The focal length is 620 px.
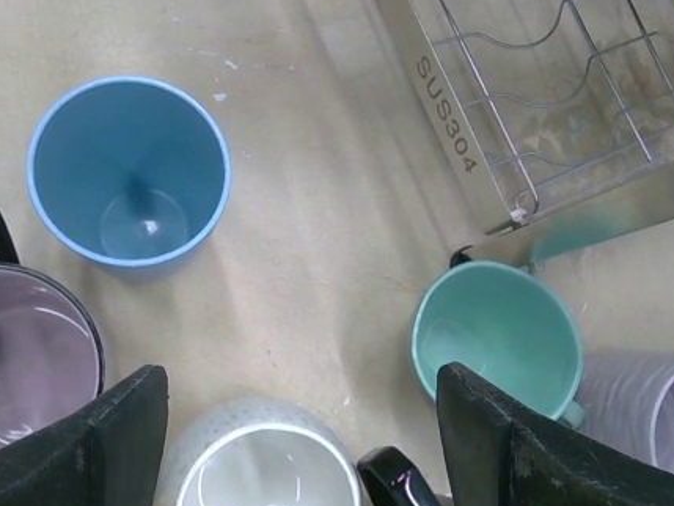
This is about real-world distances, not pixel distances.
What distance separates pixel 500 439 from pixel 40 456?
71 millimetres

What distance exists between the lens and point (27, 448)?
0.089 metres

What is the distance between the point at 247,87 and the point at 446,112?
12.3 cm

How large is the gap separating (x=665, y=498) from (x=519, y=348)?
293 millimetres

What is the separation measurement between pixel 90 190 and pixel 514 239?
21.8 centimetres

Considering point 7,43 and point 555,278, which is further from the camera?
point 555,278

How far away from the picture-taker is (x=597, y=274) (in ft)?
1.345

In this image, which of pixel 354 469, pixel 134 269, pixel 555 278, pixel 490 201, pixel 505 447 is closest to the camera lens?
pixel 505 447

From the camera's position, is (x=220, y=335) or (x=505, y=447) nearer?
(x=505, y=447)

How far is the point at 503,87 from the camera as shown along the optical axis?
420 mm

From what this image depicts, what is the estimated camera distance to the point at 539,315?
1.103 ft

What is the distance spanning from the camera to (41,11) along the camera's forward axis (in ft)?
1.159

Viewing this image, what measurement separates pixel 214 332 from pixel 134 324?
0.044 m

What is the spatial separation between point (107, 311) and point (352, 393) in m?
0.145

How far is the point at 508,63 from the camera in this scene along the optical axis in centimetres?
42.4

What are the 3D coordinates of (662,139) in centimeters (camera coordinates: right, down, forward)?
(22.5, -7.8, 44.4)

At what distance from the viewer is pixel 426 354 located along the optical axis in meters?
0.361

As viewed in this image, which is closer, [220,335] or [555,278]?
[220,335]

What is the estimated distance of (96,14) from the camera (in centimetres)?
36.1

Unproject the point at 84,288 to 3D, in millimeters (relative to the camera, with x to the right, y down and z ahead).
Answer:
(-137, 19, 327)

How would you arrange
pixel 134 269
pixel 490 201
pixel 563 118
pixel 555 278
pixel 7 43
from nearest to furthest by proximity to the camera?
pixel 134 269 → pixel 490 201 → pixel 7 43 → pixel 555 278 → pixel 563 118

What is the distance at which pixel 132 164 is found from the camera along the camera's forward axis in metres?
0.319

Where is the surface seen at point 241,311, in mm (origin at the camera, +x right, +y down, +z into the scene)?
(-54, 34, 346)
